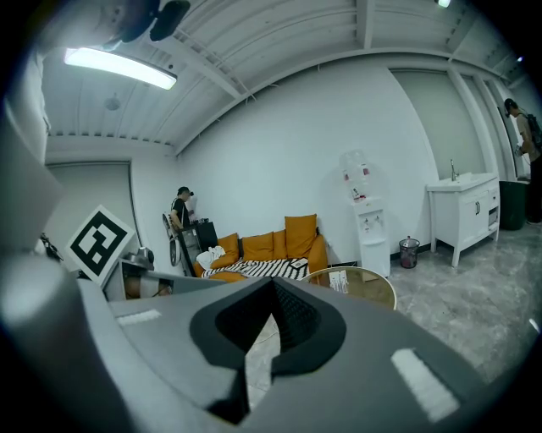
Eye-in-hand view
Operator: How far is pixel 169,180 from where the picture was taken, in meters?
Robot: The depth is 2.079 meters.
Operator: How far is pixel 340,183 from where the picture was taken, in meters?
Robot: The depth is 1.272 meters.
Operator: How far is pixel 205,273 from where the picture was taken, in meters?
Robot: The depth is 1.490 meters.
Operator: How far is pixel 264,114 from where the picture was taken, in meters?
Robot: The depth is 1.491 meters.
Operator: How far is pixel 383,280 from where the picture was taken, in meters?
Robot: The depth is 0.544 meters.
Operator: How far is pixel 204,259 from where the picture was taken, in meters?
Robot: The depth is 1.614 meters.
